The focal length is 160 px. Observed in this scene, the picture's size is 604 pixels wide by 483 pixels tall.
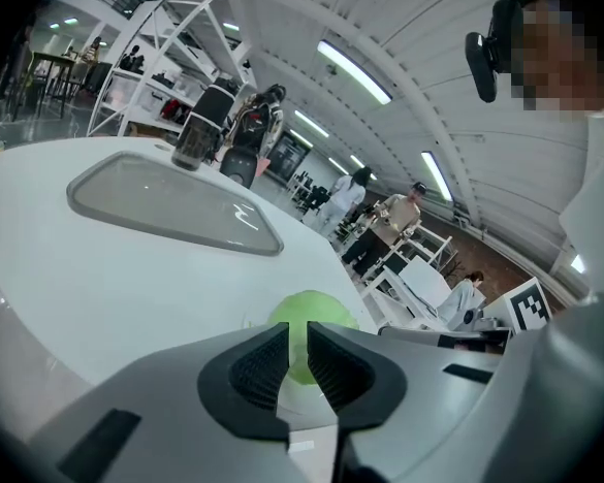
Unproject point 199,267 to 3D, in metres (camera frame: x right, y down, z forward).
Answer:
(-0.119, 0.031, 0.162)

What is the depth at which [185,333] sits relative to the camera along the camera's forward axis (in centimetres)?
9.8

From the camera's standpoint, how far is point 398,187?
173.39 inches

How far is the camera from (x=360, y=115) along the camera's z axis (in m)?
2.816

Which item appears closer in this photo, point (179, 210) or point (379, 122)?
point (179, 210)

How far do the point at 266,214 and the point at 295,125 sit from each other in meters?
5.747

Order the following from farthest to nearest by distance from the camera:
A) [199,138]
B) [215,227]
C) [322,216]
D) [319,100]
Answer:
[319,100] > [322,216] > [199,138] > [215,227]

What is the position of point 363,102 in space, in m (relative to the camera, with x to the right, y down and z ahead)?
(1.215, -2.732, 2.353)

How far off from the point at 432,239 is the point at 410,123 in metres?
2.620

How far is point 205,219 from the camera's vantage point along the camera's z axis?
23.7 cm

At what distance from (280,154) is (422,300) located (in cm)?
569.2

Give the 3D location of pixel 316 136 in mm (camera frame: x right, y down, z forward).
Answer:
(492, -3559, 4713)

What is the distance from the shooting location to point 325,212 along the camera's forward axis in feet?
7.926

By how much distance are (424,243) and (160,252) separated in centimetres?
467.6

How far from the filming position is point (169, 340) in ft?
0.282

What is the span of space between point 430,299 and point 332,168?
5061 millimetres

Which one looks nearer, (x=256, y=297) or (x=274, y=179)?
(x=256, y=297)

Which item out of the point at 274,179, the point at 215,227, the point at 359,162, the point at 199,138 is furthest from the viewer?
the point at 274,179

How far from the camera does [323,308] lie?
0.474ft

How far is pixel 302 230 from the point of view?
0.561m

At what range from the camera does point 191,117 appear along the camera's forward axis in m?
0.272

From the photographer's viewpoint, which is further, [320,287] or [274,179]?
[274,179]

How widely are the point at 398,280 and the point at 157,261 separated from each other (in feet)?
4.853
